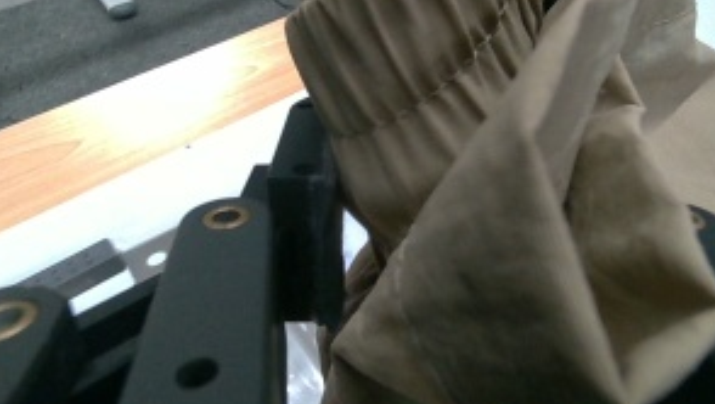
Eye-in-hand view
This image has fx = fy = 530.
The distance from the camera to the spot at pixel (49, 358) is 6.1 centimeters.
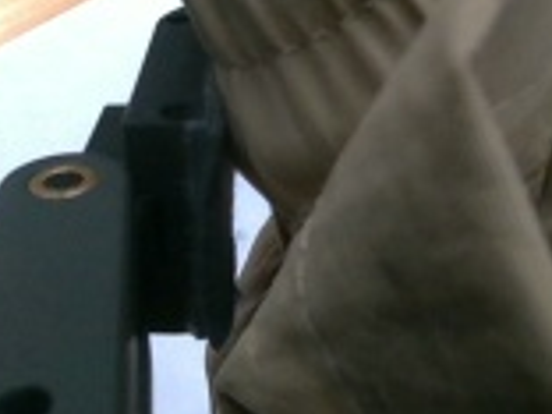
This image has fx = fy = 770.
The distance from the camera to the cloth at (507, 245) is 6.2 centimeters.
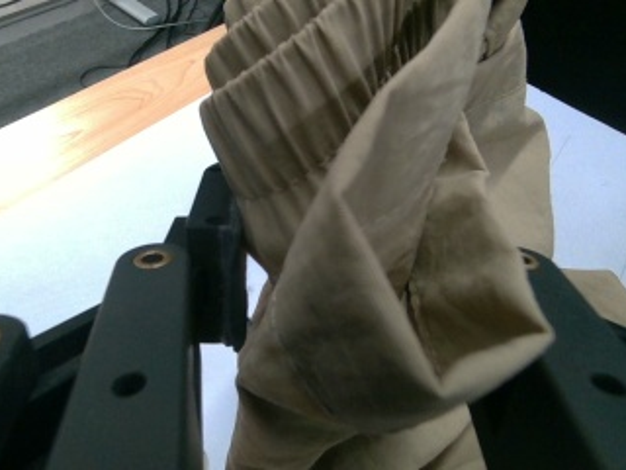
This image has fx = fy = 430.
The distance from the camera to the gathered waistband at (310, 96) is 8.3 centimeters.
